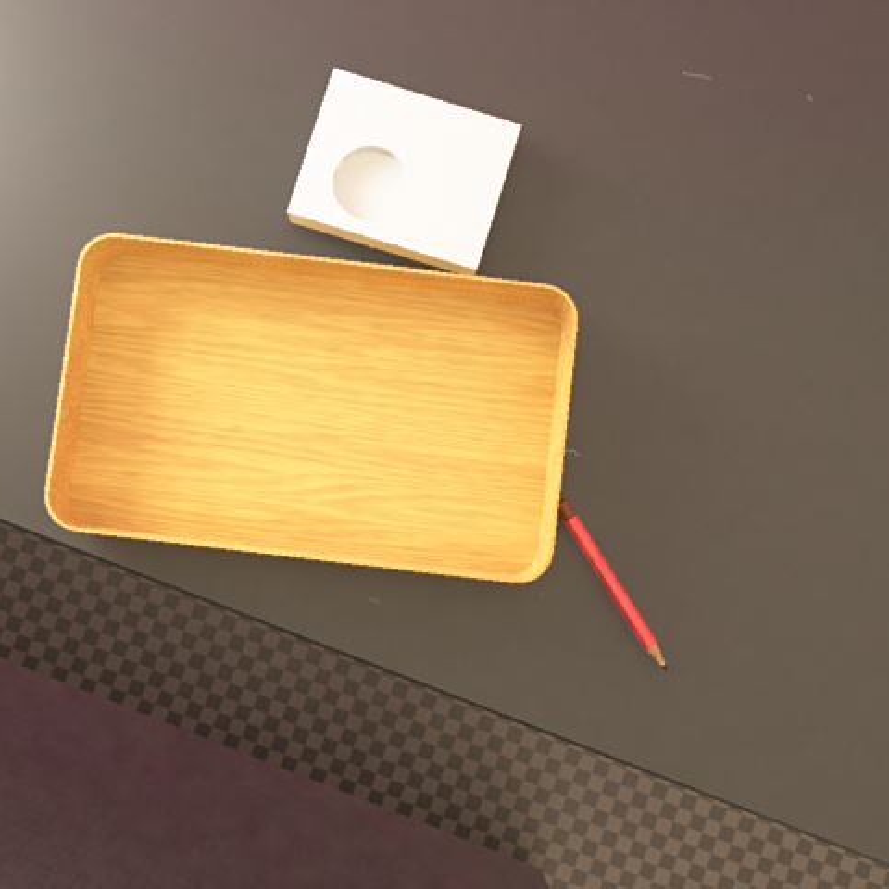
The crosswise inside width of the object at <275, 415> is 14.9 cm.
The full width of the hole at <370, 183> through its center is 4.1 cm.
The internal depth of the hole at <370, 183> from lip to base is 1.0 cm.
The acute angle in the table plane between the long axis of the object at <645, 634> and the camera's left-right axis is 58 degrees.
